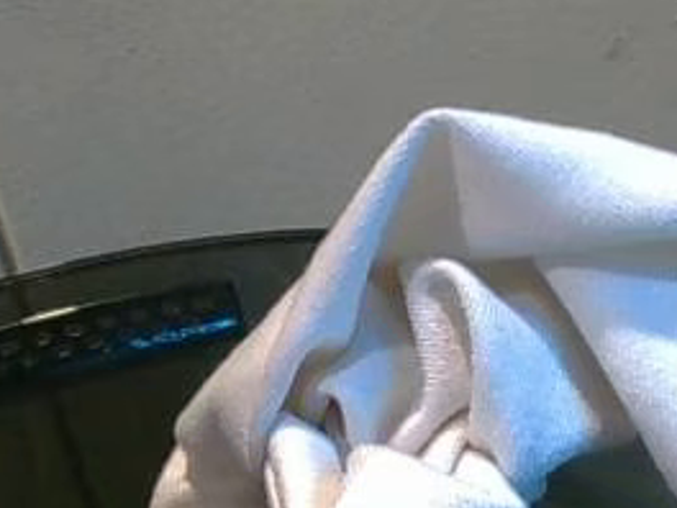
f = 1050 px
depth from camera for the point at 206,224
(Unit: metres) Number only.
0.637
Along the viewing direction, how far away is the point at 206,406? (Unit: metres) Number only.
0.110
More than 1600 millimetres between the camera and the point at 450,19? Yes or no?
No.
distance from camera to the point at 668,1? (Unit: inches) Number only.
30.6
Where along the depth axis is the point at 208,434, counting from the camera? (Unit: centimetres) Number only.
11.1
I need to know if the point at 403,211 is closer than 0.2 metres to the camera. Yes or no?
Yes.
